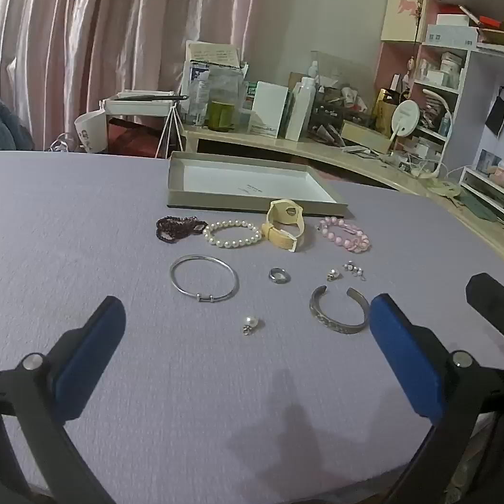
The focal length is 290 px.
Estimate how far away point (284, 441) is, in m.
0.16
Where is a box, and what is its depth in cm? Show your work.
Position in the image: (201, 180)
Edge pixels: (167, 178), (332, 189)
Apparent span = √((332 − 167)² + (189 − 178)²) = 165 px
Physical span ≈ 31.0 cm
Distance = focal length × physical span ÷ apparent span = 290 × 31.0 ÷ 165 = 54.5 cm
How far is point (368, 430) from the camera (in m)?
0.17
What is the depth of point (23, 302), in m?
0.21
